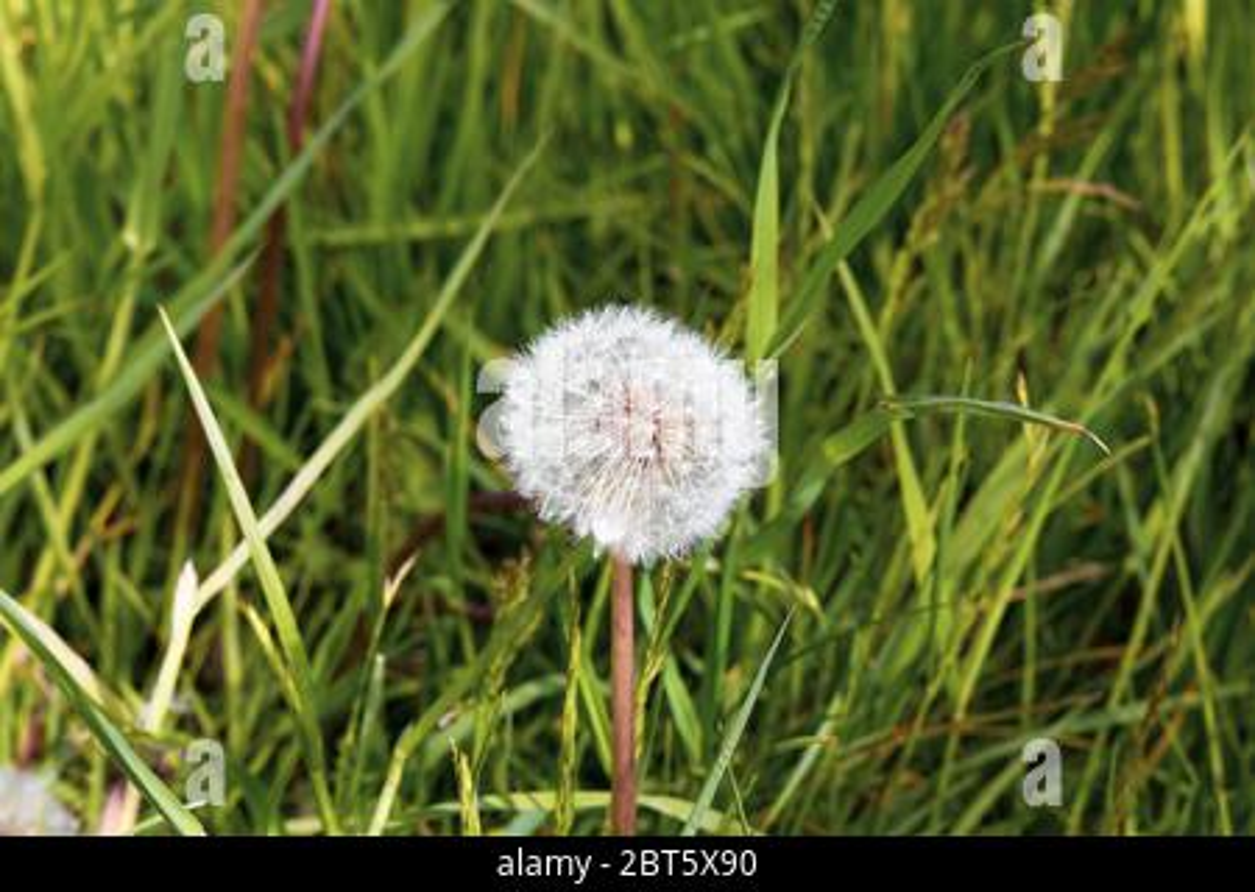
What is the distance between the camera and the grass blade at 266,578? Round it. ~55 cm.
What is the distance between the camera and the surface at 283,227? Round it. ~71 cm.
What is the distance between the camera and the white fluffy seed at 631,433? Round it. ~53 cm.
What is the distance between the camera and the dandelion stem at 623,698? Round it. ~54 cm.
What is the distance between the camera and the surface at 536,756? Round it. ~68 cm.
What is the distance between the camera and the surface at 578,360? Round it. ~54 cm.
